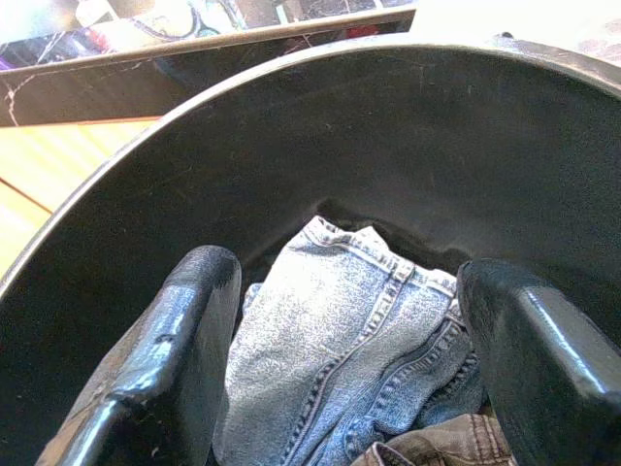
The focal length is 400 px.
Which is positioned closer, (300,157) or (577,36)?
(577,36)

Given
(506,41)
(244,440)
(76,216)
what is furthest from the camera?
(244,440)

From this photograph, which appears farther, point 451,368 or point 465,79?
point 451,368

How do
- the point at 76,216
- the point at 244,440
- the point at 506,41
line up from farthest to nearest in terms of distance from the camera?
the point at 244,440 > the point at 76,216 > the point at 506,41

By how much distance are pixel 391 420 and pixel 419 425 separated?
0.02 meters

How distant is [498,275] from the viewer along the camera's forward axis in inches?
3.33

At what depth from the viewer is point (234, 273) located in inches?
3.79

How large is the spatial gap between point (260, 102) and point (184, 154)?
0.06 metres

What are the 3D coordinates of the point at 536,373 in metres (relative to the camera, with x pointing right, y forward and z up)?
(0.037, 0.067, -0.024)

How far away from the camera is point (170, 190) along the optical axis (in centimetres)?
25.9

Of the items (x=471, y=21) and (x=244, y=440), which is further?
(x=244, y=440)

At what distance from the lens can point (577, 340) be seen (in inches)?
2.45

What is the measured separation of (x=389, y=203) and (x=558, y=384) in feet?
0.84

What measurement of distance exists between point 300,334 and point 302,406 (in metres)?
0.05

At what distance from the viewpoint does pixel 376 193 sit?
0.31m

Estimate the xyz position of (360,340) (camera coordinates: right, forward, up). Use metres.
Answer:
(0.034, 0.299, -0.081)

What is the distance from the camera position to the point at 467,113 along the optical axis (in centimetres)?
20.0

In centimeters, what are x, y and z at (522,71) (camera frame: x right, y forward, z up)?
(8.1, 15.6, 6.2)

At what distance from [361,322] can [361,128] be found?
148 millimetres

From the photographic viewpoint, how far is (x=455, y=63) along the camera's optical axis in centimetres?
17.8

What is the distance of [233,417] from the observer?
0.967 feet

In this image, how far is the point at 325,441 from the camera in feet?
0.84

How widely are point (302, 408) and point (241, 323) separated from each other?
8.0cm
